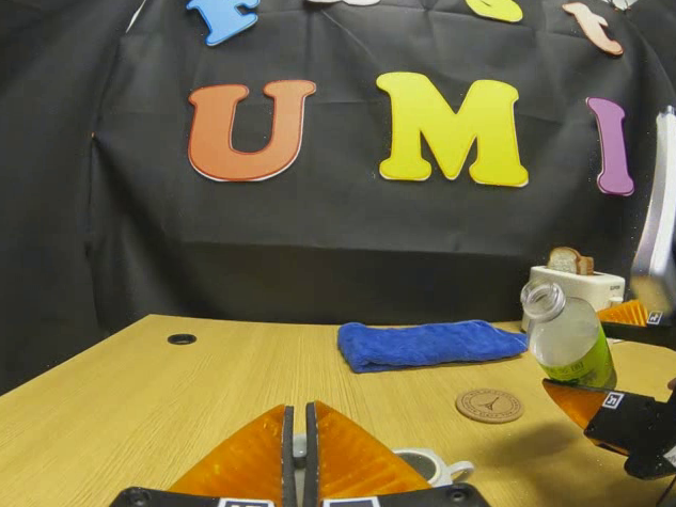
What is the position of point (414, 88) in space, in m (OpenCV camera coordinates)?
(0.187, -0.431, 0.690)

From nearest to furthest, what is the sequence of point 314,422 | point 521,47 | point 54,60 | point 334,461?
point 334,461
point 314,422
point 54,60
point 521,47

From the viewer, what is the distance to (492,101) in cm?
67.5

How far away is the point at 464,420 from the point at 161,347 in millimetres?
487

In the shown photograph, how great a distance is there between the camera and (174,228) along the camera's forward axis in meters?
0.71

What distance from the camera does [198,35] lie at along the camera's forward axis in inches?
28.21

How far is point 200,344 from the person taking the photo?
1.808 feet

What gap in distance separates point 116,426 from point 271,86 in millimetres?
814

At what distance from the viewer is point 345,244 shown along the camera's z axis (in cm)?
70.1

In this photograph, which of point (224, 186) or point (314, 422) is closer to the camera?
point (314, 422)

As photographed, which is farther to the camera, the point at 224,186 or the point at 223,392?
the point at 224,186

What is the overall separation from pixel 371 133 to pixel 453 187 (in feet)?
0.72

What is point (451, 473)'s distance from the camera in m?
0.18

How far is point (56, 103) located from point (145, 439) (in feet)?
2.75

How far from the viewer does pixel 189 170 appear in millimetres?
717

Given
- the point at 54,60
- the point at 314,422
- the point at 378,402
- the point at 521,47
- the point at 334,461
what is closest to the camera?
the point at 334,461

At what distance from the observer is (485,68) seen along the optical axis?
2.212ft

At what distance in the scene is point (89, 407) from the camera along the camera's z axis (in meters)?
0.28

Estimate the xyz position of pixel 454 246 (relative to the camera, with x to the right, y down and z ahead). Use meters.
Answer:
(0.247, -0.019, 0.692)

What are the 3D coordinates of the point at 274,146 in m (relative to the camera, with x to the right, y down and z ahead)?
(-0.135, -0.272, 0.719)

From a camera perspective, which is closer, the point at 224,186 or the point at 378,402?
the point at 378,402

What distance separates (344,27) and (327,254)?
2.190 ft

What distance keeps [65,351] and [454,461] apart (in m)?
0.84
